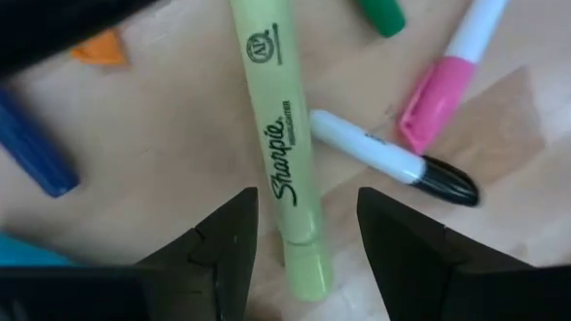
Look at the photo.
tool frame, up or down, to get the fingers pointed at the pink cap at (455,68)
up
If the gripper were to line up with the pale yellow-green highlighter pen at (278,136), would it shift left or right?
left
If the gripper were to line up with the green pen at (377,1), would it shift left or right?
right
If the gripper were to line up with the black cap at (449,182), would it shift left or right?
right
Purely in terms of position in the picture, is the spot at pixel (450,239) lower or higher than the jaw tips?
lower
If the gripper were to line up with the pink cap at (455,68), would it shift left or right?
right
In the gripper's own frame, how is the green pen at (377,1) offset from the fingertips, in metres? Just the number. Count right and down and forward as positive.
(0.021, -0.066, 0.017)
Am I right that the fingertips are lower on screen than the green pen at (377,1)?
yes
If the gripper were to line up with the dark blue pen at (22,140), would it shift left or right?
left
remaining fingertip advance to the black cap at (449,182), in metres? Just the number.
0.020
